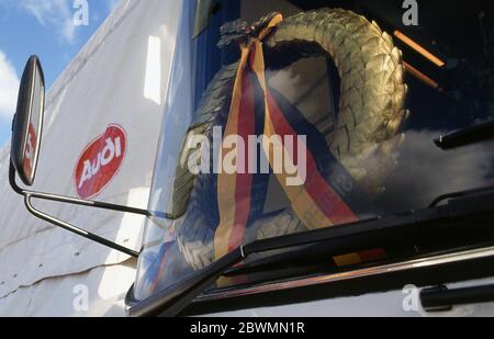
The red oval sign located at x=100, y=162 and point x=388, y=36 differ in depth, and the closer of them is point x=388, y=36.
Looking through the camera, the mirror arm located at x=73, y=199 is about two hundred ninety-one centimetres away.
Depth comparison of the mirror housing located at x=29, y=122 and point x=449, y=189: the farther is the mirror housing located at x=29, y=122.
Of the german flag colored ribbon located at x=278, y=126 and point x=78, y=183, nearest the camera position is the german flag colored ribbon located at x=278, y=126.
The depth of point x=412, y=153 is two hundred sixteen centimetres.
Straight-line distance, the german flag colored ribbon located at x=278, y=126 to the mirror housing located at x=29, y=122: seventy-six centimetres.
